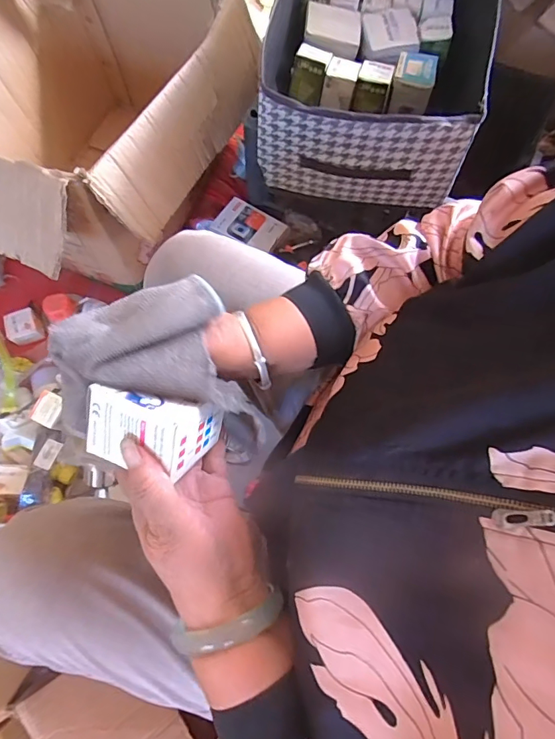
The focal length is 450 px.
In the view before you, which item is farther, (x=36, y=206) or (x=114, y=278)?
(x=114, y=278)

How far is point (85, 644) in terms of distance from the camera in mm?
356

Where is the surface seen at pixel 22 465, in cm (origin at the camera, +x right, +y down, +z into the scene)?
(-43.7, 16.2, 76.8)

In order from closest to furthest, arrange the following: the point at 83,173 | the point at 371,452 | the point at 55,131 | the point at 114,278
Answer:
1. the point at 371,452
2. the point at 83,173
3. the point at 114,278
4. the point at 55,131

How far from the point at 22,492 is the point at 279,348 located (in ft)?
2.017

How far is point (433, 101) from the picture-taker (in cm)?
74.5

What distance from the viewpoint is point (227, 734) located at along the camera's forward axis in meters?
0.281

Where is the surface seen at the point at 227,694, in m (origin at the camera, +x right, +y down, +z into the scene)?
(-0.031, 0.193, 0.277)

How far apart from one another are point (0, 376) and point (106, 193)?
406mm

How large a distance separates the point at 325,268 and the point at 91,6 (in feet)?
3.171

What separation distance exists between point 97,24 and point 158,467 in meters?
1.090

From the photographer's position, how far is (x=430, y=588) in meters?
0.337

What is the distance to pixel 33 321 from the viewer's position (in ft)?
2.937

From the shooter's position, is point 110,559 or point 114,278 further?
point 114,278

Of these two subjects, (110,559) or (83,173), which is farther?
(83,173)

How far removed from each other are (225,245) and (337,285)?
15.8 cm

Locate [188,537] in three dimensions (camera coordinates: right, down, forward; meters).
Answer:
(-0.054, 0.101, 0.276)

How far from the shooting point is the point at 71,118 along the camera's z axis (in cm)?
104.9

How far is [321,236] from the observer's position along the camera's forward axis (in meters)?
0.955

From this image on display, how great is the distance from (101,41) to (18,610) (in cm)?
113.4

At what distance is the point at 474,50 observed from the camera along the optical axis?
67.2cm

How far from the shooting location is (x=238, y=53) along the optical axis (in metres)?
0.778

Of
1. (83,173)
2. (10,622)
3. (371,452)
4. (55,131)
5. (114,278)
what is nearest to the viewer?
(371,452)
